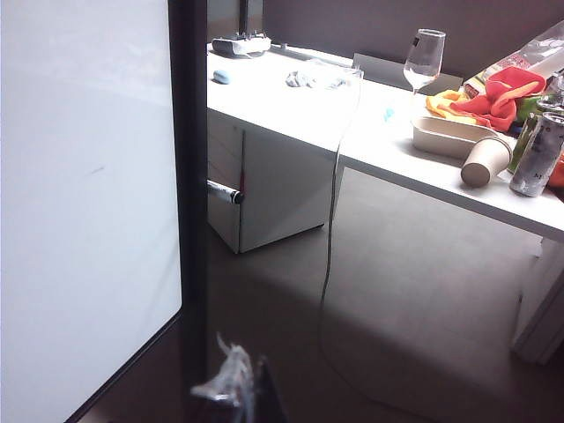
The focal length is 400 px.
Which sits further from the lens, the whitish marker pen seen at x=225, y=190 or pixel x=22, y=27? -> The whitish marker pen seen at x=225, y=190
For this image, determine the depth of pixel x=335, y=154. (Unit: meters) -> About 0.854 m
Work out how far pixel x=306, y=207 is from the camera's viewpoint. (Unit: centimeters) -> About 176.7 cm
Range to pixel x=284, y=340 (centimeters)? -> About 137.5 cm
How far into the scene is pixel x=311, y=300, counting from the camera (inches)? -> About 60.5 in
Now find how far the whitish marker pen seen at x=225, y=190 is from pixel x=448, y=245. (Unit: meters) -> About 1.679 m
